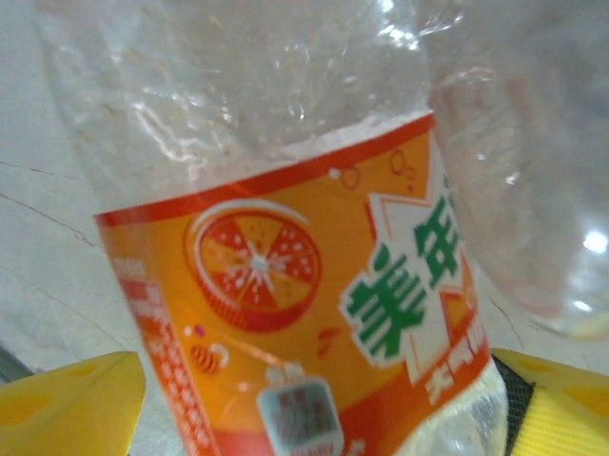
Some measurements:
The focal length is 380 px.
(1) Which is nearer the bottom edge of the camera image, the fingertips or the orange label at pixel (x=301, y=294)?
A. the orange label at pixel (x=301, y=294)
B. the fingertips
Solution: B
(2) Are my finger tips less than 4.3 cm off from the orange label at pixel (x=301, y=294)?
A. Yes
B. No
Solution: B
